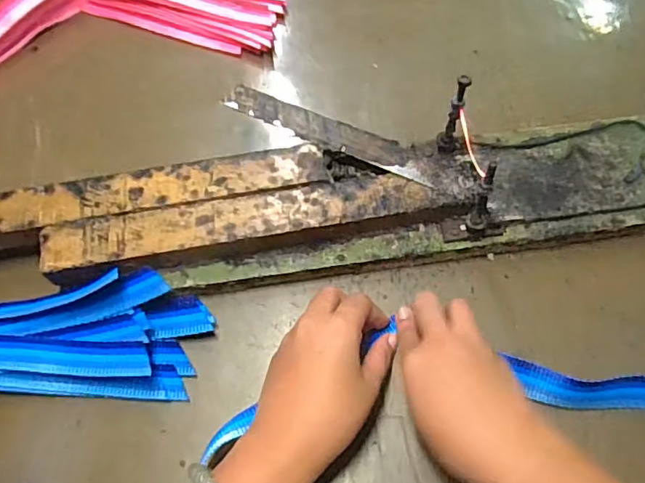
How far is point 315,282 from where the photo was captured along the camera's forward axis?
0.432 meters

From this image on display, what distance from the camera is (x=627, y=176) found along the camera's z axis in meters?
0.437

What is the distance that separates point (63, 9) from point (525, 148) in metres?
0.470

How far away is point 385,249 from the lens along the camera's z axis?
0.418 meters

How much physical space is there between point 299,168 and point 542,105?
25.5 centimetres

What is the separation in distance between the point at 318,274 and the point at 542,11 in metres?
0.395

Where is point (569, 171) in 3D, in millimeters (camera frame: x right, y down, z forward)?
(209, -60, 445)

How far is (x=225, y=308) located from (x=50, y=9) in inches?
14.56

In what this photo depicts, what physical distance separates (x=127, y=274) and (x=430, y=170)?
23.6 centimetres

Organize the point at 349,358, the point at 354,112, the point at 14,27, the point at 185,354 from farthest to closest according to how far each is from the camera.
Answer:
the point at 14,27 → the point at 354,112 → the point at 185,354 → the point at 349,358

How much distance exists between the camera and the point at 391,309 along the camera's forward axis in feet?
1.357

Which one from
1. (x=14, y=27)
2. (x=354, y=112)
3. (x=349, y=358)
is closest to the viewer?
(x=349, y=358)

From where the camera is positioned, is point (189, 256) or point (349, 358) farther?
point (189, 256)

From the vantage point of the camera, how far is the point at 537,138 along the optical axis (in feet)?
1.518

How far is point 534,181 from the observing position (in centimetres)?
44.2

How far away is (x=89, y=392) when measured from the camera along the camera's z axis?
15.40 inches

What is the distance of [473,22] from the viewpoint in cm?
56.3

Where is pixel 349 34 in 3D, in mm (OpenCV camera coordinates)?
(30, -210, 555)

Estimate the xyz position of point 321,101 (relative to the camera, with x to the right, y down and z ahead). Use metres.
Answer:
(0.001, -0.132, 0.516)

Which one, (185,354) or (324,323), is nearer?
(324,323)

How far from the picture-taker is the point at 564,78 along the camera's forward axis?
0.535m

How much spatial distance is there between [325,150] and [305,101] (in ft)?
0.333

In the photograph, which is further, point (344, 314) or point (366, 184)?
point (366, 184)
